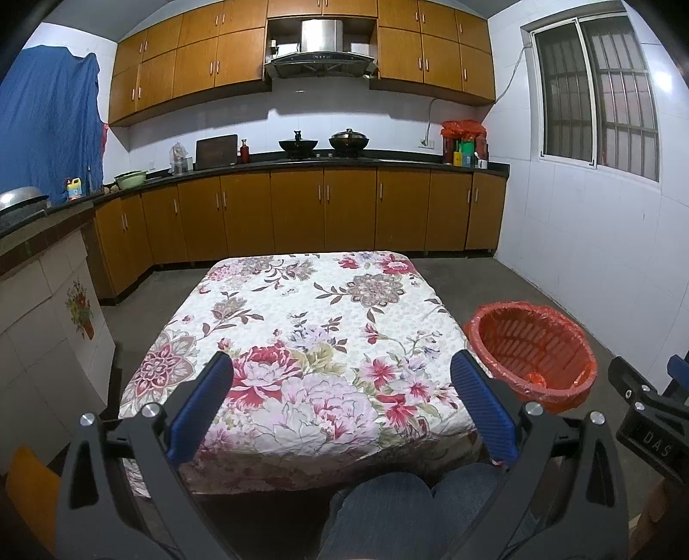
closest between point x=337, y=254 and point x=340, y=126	Point x=337, y=254.
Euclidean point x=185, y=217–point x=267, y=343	1.82 metres.
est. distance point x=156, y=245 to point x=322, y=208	1.43 metres.
